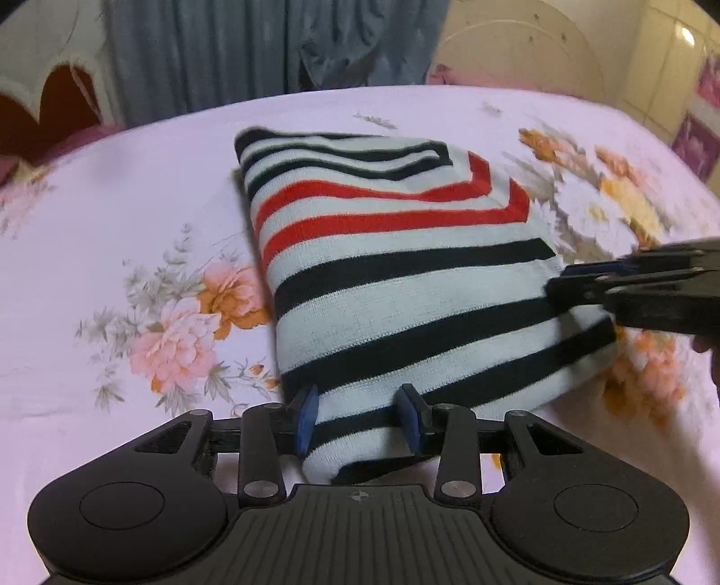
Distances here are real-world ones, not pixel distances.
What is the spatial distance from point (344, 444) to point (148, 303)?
180mm

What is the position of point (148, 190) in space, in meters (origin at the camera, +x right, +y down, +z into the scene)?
(-0.227, -0.130, 0.292)

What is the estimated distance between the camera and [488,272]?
0.202m

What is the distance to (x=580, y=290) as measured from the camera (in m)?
0.177

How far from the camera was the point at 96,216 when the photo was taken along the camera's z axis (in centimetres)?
26.7

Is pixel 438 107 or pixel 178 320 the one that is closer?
pixel 178 320

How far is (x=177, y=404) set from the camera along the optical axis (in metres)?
0.176

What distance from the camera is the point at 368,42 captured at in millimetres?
1056

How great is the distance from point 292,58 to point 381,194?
1.383 m

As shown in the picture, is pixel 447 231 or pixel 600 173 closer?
pixel 447 231

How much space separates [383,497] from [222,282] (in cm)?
20.7

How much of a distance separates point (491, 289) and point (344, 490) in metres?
0.163

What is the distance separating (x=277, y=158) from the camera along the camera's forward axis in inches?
9.72

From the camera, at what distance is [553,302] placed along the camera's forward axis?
0.199 metres

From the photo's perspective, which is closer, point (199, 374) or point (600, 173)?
point (199, 374)

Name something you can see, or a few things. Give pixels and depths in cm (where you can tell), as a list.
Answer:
- floral pink sheet [113,234]: 25.2 cm
- tiled wall [693,90]
- folded striped sweater [396,279]: 18.5 cm

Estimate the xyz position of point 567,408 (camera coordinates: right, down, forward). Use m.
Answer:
(0.139, 0.065, 0.188)

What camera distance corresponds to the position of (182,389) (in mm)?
182
